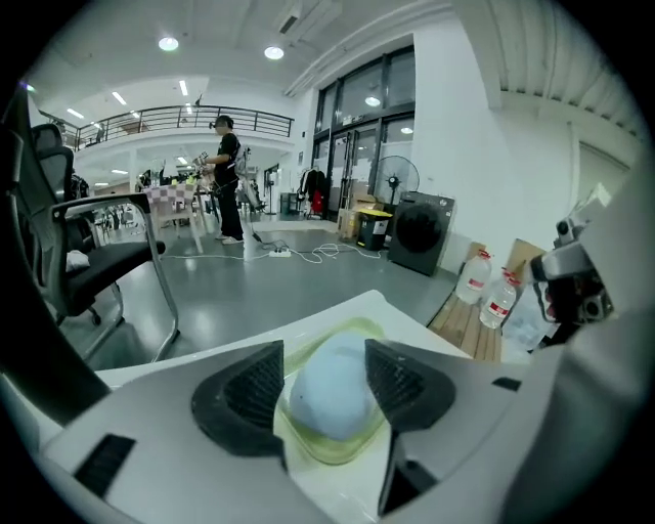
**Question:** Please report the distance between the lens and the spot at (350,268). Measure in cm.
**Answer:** 163.0 cm

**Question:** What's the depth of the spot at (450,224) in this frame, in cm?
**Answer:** 137.8 cm

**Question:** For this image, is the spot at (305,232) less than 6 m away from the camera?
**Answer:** yes

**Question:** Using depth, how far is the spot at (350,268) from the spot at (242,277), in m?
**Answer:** 1.059 m

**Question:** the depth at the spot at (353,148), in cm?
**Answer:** 336.4 cm

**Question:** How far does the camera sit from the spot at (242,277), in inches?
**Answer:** 48.1 in

